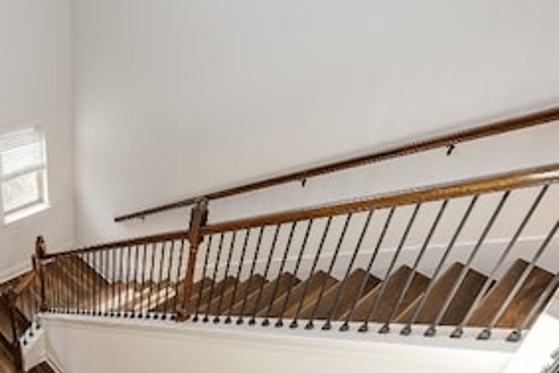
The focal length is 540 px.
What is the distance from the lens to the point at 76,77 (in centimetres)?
508

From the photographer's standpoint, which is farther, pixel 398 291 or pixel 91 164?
pixel 91 164

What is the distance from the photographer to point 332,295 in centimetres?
338

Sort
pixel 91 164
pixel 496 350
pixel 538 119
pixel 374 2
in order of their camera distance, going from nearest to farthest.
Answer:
1. pixel 496 350
2. pixel 538 119
3. pixel 374 2
4. pixel 91 164

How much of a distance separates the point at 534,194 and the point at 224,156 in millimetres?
1952

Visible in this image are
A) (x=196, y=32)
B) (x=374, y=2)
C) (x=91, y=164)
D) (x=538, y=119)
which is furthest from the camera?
(x=91, y=164)

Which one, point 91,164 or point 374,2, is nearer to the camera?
point 374,2

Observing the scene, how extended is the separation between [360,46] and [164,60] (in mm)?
1667

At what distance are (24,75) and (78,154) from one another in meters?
1.11

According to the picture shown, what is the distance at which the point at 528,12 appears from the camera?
285cm

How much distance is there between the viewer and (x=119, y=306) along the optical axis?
4.12 m

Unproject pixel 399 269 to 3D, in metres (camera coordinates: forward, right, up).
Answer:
(3.47, 0.67, -0.51)

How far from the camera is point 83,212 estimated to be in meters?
5.75

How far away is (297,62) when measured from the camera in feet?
11.6

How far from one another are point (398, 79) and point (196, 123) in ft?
5.26

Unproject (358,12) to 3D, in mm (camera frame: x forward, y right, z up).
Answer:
(3217, 385, 952)

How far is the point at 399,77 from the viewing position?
321cm

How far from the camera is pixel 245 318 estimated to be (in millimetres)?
2857

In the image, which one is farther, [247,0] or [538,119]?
[247,0]

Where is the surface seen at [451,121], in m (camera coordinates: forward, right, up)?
(3.14, 0.84, 0.33)

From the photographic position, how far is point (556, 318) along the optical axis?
7.61 ft

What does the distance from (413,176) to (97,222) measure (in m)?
3.55

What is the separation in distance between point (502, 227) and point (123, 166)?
3183mm
